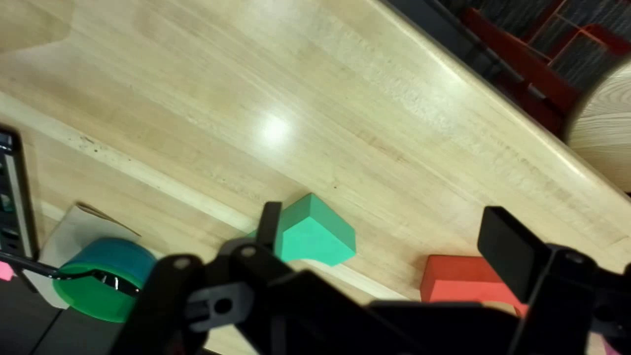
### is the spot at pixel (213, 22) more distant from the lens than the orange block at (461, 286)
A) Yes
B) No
B

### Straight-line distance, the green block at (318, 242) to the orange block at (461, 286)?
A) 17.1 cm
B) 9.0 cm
A

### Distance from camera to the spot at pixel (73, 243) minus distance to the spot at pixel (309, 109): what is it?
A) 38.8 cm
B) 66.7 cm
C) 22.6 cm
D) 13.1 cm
D

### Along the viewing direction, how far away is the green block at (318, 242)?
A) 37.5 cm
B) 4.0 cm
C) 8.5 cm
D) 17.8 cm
A

